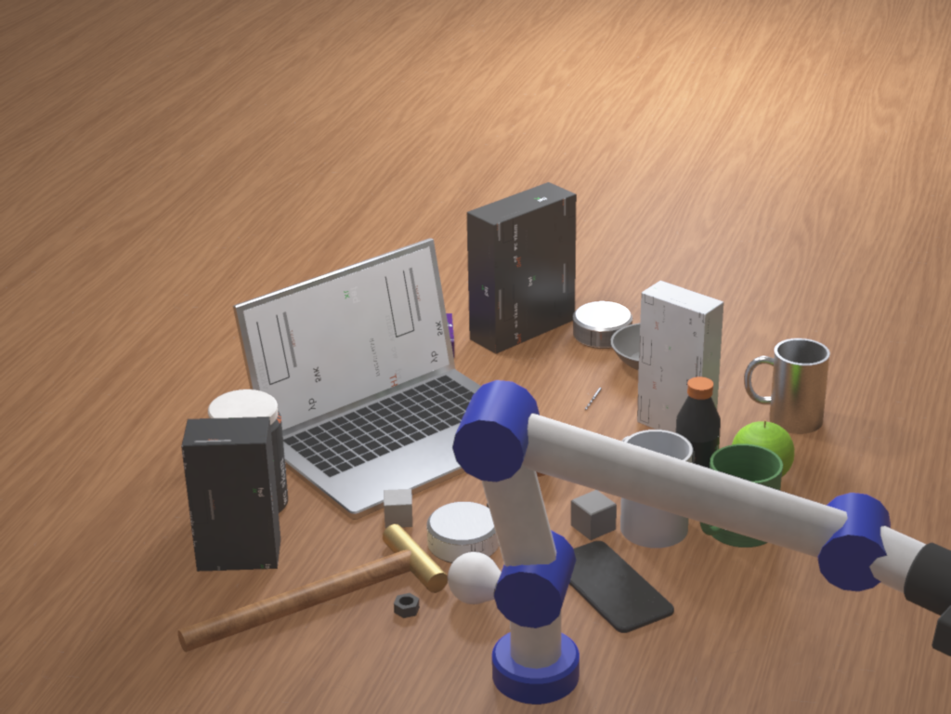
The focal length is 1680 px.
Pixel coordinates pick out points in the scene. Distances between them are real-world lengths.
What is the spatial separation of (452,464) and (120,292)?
2.385ft

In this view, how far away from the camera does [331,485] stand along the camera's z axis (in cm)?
206.9

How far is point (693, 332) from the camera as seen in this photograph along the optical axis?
2.084m

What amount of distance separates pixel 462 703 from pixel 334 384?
0.594m

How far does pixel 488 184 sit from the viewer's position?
2.894 meters

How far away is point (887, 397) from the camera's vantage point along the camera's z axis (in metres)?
2.251

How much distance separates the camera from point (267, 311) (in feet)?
6.969

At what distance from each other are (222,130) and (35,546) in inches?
51.81

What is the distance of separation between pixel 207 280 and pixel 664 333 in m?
0.814

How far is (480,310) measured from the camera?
93.13 inches

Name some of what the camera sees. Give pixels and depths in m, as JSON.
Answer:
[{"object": "mug", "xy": [794, 385], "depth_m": 2.142}, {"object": "laptop", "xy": [361, 376], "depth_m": 2.227}]

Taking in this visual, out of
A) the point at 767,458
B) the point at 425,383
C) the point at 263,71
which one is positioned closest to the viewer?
the point at 767,458

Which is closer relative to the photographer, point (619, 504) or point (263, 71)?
point (619, 504)

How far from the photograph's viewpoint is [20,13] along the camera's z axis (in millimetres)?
3776

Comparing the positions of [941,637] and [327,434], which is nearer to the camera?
[941,637]

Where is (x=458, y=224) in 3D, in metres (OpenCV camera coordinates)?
(-0.028, -0.217, 2.755)

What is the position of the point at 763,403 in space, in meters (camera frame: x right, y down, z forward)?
(0.378, 0.062, 2.200)

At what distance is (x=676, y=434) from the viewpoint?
1.969 metres
